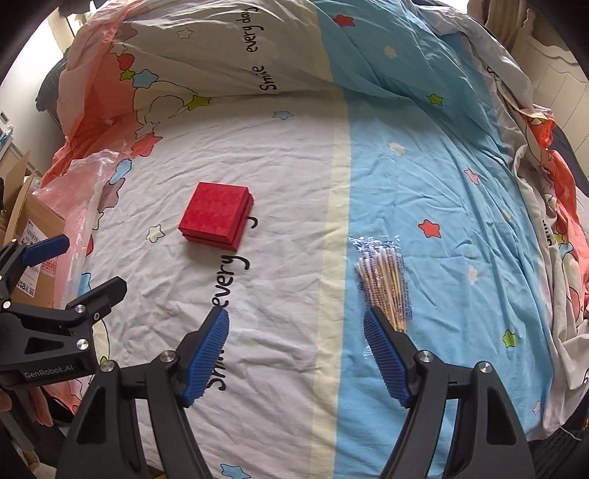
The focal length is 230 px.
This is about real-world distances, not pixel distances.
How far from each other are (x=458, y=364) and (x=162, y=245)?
1.311 ft

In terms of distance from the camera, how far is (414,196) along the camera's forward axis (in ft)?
0.907

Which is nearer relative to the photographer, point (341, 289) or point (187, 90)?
point (341, 289)

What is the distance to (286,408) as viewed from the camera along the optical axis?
0.193m

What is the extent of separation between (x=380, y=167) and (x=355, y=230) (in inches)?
4.48

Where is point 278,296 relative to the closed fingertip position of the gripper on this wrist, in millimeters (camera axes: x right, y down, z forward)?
(-19, 10, 106)

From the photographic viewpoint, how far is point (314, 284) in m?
0.240

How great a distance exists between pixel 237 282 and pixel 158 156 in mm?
288

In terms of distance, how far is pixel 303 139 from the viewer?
1.044 ft

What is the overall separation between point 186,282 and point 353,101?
1.372 ft

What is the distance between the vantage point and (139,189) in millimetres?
301

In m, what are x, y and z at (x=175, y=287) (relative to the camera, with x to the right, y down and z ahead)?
(-0.143, 0.043, 0.240)

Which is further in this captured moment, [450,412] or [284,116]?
[284,116]

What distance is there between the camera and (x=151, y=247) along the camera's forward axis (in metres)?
0.261

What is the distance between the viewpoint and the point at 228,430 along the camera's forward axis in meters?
0.184

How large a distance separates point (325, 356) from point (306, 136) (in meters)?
0.308

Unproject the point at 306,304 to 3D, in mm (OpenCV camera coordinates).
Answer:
(12, 54, 231)

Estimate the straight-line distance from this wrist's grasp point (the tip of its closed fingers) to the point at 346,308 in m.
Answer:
0.112

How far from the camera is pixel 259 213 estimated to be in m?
0.272

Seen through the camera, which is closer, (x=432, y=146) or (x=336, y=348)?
(x=336, y=348)

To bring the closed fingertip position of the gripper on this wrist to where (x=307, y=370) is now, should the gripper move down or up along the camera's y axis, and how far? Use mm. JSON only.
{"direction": "down", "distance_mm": 84}

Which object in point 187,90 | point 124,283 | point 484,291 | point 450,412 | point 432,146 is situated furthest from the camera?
point 187,90

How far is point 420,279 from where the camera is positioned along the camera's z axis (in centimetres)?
23.4

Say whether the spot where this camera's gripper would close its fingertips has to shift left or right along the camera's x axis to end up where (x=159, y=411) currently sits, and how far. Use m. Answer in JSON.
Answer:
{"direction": "left", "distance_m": 0.043}

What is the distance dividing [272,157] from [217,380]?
29.7cm

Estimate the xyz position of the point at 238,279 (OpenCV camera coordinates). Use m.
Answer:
(-0.063, 0.030, 0.244)

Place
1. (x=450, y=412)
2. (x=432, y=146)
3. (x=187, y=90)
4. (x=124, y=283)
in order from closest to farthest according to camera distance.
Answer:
1. (x=124, y=283)
2. (x=450, y=412)
3. (x=432, y=146)
4. (x=187, y=90)
